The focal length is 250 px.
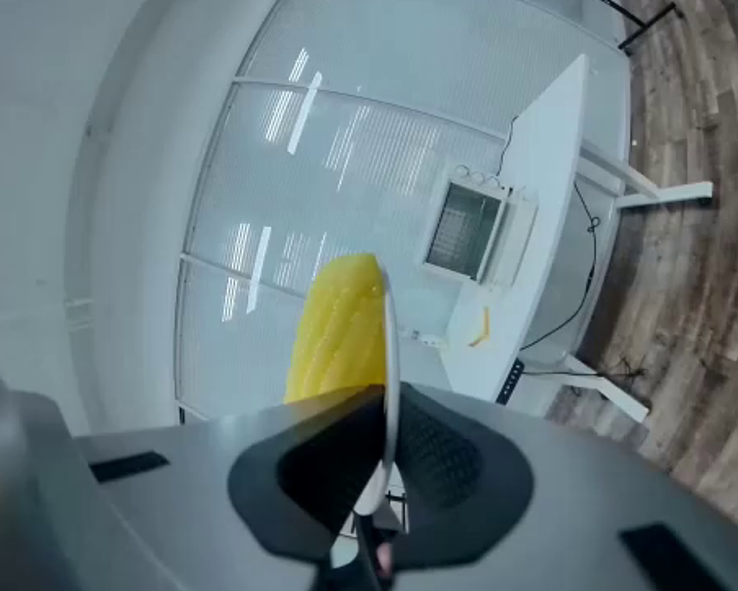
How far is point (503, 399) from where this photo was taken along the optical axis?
60.4 cm

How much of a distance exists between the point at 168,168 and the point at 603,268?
102.67 inches

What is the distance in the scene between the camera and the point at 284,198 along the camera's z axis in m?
1.147

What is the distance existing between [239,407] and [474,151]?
2.001 m

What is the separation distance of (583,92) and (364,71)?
3.385 feet

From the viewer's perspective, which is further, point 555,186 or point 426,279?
point 426,279

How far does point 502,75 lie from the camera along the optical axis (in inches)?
33.97

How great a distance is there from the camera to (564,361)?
1137mm

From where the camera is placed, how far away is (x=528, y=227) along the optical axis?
60.1 cm

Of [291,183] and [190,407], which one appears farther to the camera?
[190,407]

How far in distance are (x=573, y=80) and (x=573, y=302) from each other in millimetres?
1051

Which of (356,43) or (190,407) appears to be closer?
(356,43)

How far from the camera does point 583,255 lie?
1.000m

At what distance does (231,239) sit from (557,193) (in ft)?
4.728

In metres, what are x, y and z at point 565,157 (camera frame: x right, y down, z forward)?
(0.508, -0.342, 0.461)

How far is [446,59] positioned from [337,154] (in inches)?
30.53

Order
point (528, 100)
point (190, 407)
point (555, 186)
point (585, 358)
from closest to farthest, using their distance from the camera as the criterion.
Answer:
point (555, 186) → point (528, 100) → point (585, 358) → point (190, 407)

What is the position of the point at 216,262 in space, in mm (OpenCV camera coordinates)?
(-864, -170, 1270)

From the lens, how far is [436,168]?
1.031 meters

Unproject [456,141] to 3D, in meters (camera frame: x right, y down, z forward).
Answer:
(0.414, -0.728, 0.987)

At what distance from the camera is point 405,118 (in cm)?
98.9

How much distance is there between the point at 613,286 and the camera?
3.155 ft

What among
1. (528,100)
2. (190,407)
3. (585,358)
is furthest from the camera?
(190,407)
